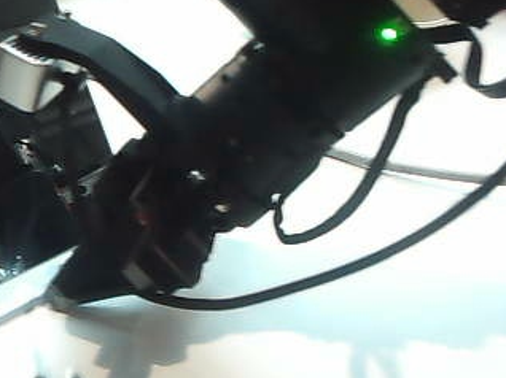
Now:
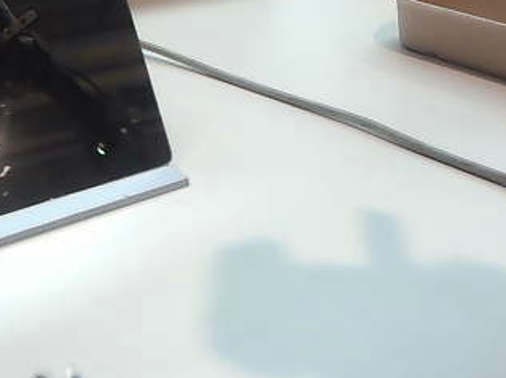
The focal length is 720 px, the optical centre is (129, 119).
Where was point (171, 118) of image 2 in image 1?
hidden
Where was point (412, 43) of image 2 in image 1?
hidden
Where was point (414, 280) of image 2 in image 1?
[261, 258]
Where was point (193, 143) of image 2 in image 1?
hidden
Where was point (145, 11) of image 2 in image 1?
hidden
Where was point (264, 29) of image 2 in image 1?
[128, 25]
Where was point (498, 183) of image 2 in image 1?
[341, 160]
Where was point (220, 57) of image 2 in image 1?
hidden
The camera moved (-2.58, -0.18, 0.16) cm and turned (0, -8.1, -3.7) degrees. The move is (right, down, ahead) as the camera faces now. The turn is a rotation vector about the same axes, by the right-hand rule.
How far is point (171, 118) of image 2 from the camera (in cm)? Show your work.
In image 1: hidden, so can't triangulate
Depth ≈ 51.6 cm
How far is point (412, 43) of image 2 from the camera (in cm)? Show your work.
In image 1: hidden, so can't triangulate
Depth ≈ 63.9 cm
